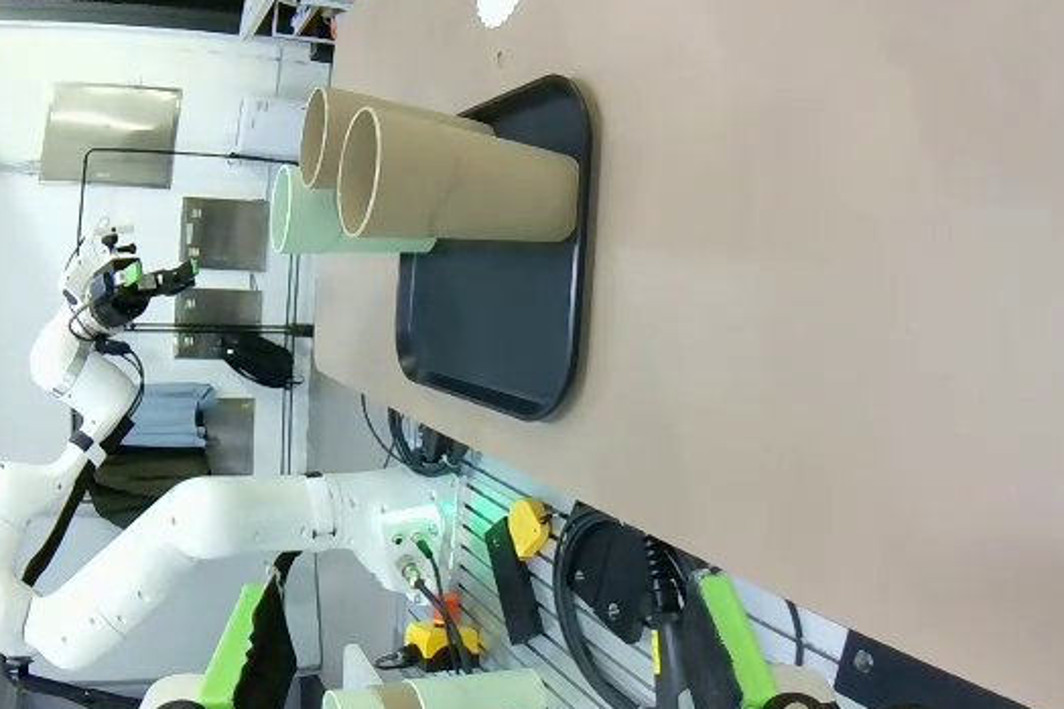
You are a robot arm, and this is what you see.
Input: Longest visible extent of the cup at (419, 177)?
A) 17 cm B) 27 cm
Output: A)
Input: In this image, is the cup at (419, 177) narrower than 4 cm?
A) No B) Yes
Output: A)
